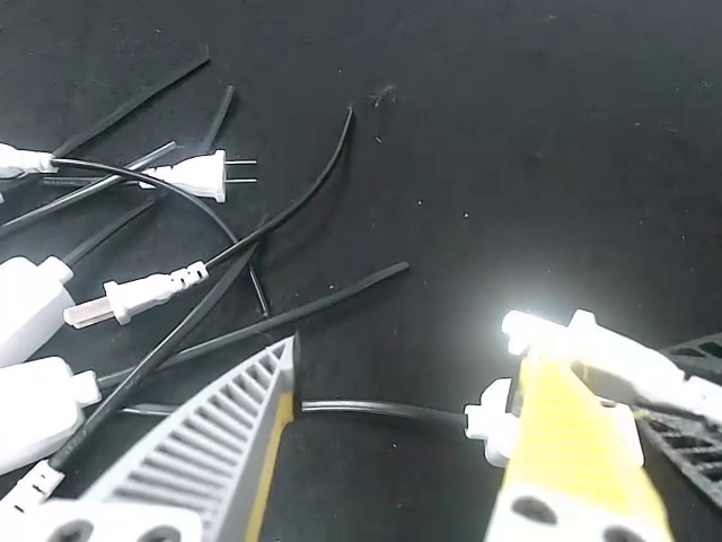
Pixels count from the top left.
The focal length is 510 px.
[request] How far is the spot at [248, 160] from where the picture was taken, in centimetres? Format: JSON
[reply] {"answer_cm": 25.8}
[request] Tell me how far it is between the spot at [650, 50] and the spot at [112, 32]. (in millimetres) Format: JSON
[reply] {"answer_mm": 330}
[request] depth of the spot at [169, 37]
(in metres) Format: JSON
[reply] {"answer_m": 0.306}
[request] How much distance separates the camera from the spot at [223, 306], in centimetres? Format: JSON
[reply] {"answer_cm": 21.4}
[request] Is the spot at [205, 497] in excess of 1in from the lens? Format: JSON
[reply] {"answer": true}
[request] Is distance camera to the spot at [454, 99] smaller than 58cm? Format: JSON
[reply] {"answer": true}
